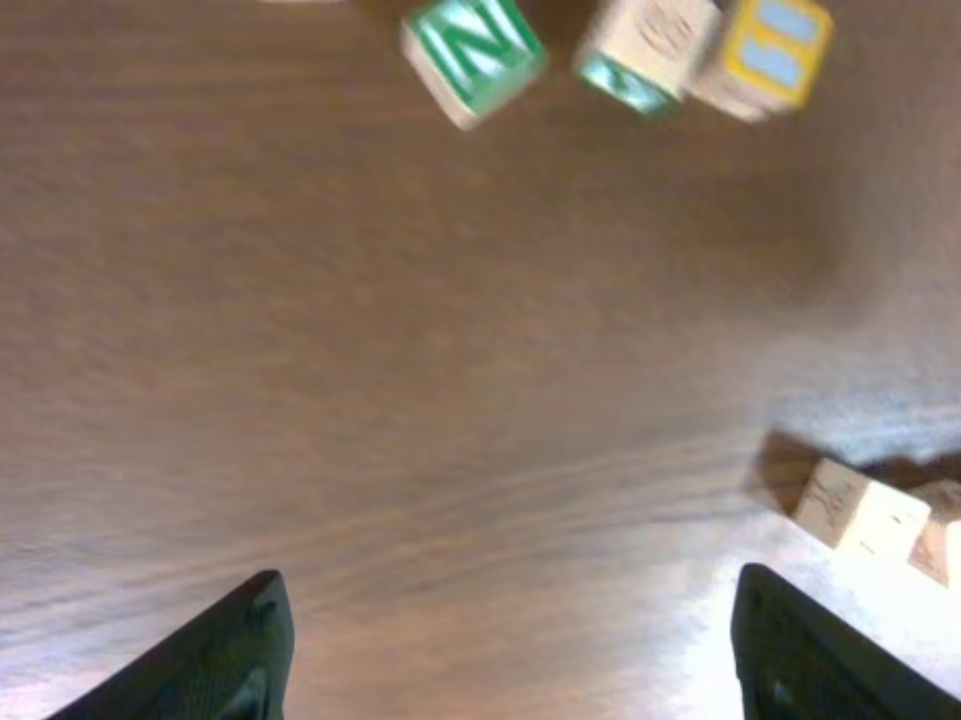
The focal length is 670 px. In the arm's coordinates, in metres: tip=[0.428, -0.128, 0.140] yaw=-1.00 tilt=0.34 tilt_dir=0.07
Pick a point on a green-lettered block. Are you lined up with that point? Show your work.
Green-lettered block: pixel (471, 48)
Where the gripper would land: (443, 398)
Offset right in the image: about 0.006 m
Offset up in the image: about 0.111 m
Image right, in the arm's axes = (cos(yaw), sin(yaw)) = (cos(-1.00), sin(-1.00)) = (0.540, -0.841)
Image up, in the arm's axes = (-sin(yaw), cos(yaw)) = (0.841, 0.540)
Move = offset right * image right + offset up * image up = 0.006 * (0.540, -0.841) + 0.111 * (0.841, 0.540) = (0.097, 0.055) m
Goal = tip + move = (0.428, -0.128) + (0.097, 0.055) = (0.525, -0.073) m
Length of the move = sqrt(0.097^2 + 0.055^2) = 0.112 m
Lined up (within 0.02 m)? 0.112 >= 0.02, so no
